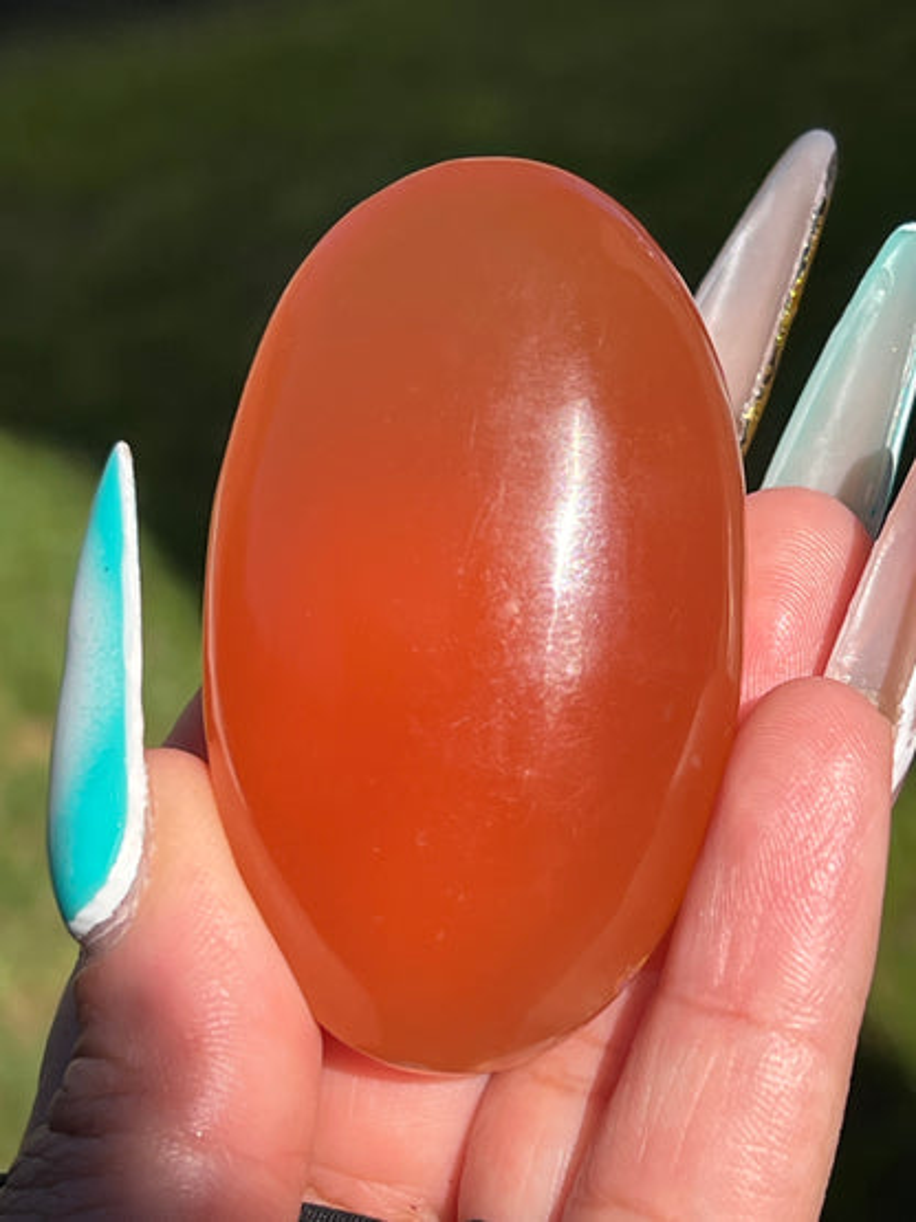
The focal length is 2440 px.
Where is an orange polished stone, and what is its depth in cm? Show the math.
Pixel: (476, 615)
Edges: (450, 1064), (503, 159)
Span in the image = sqrt((503 - 450)^2 + (1064 - 159)^2) = 907 px
True span: about 7.0 cm
Depth = focal length * true span / span in the image = 2440 * 7.0 / 907 = 18.8 cm
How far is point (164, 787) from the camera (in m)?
0.195
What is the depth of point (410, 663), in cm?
18.5
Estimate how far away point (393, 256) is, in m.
0.192
